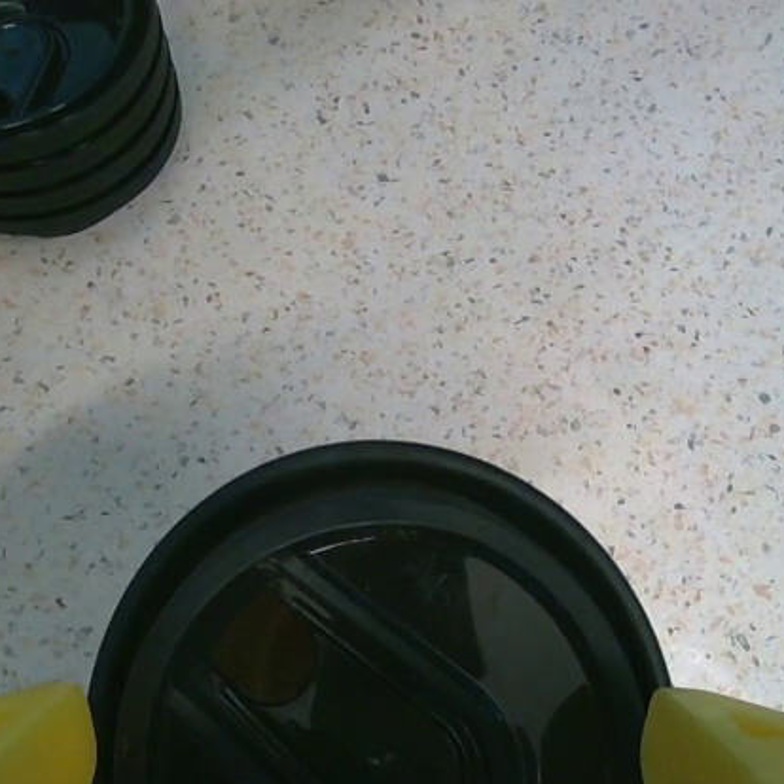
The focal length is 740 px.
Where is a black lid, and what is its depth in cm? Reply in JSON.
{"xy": [379, 673], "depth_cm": 10.3}
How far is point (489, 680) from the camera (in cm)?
10.1
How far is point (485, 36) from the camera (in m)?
0.263
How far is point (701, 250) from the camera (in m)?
0.245
